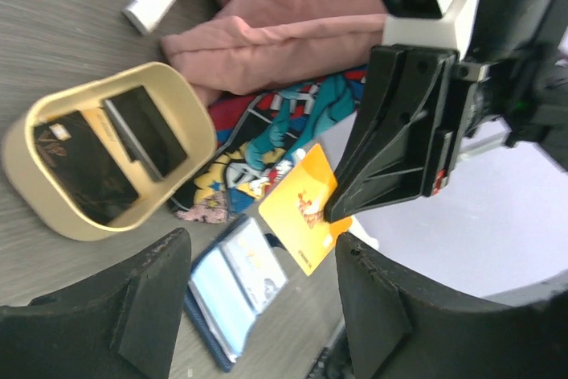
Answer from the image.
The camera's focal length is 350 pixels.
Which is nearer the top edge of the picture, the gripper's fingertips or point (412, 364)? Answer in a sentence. The gripper's fingertips are nearer the top of the picture than point (412, 364).
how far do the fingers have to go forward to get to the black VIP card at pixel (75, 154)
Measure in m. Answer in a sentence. Along where the gripper points, the separation between its tips and the black VIP card at pixel (75, 154) is 0.108 m.
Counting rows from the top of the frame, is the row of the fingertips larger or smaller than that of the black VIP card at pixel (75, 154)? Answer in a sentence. The row number is larger for the fingertips.
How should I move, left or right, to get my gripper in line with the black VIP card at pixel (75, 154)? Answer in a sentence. Compared with the jaws, the black VIP card at pixel (75, 154) is off to the left.
